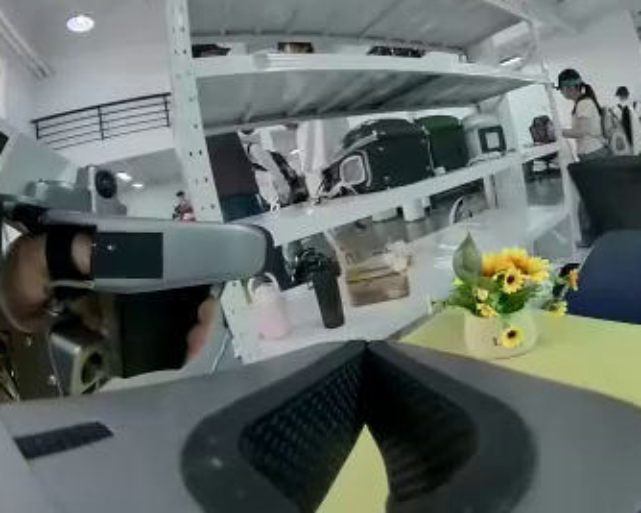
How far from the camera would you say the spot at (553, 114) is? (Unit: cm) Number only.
130.9
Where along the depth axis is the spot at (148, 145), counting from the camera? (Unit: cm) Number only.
576.5
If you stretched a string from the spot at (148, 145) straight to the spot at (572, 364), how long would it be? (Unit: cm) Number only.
732.0
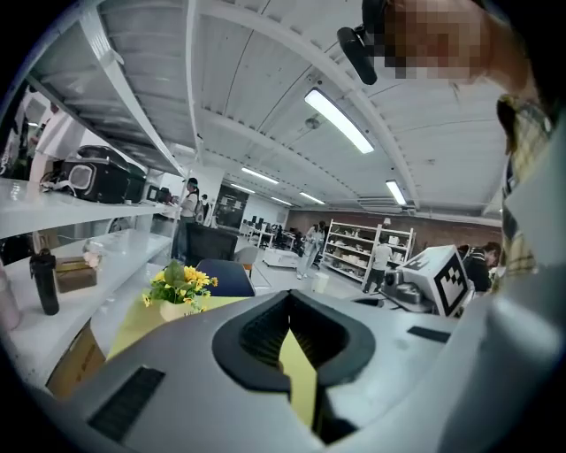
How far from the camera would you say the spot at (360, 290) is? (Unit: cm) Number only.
317.8
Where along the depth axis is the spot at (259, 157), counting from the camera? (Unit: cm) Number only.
358.9
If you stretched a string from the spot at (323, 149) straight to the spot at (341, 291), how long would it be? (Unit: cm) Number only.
329.6
